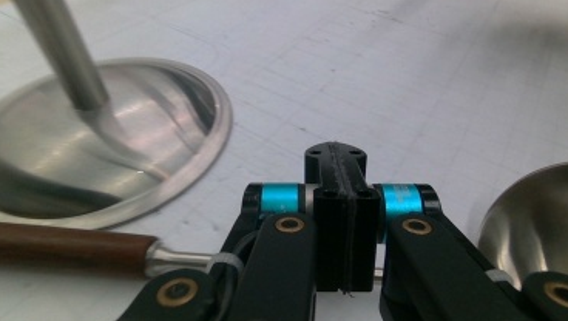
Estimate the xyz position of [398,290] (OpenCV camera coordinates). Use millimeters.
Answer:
(23, 26, 67)

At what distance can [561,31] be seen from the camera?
298 mm

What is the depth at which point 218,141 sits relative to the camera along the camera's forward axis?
192 millimetres

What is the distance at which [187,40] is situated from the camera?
27.6 centimetres

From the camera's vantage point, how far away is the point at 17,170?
0.170 metres

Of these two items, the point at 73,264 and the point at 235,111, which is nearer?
the point at 73,264

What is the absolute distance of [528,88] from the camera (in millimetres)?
234

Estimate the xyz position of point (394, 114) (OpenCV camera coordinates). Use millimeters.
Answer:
(71, -29, 213)

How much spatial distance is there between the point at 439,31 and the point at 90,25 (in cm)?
30.7

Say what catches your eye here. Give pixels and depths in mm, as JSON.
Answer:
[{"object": "bowl", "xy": [567, 219], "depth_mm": 138}, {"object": "wooden grip", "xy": [51, 244], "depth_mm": 135}]

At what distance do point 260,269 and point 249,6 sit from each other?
317 millimetres

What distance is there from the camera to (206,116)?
0.670ft

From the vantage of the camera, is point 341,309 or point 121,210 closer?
point 341,309

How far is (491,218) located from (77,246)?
0.564ft

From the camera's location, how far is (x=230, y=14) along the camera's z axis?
12.24 inches

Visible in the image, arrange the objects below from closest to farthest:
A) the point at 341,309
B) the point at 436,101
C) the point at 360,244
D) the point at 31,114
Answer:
the point at 360,244, the point at 341,309, the point at 31,114, the point at 436,101

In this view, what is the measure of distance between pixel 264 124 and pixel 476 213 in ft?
0.412

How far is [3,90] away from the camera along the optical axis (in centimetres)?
22.8
